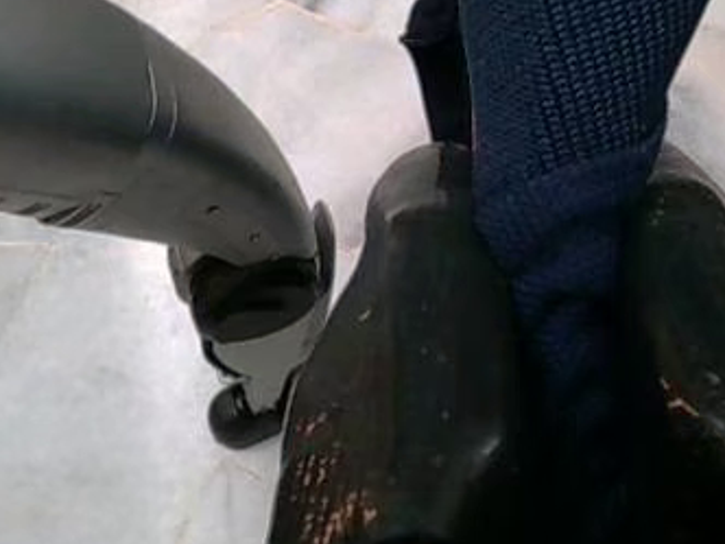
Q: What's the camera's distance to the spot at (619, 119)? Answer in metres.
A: Maybe 0.066 metres.
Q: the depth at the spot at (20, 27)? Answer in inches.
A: Around 12.5 inches.
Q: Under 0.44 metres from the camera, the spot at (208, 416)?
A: No
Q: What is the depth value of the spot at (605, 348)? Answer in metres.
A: Somewhere near 0.066 metres.
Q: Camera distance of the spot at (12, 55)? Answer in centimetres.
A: Somewhere near 31.3 centimetres.
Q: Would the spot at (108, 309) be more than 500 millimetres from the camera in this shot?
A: Yes
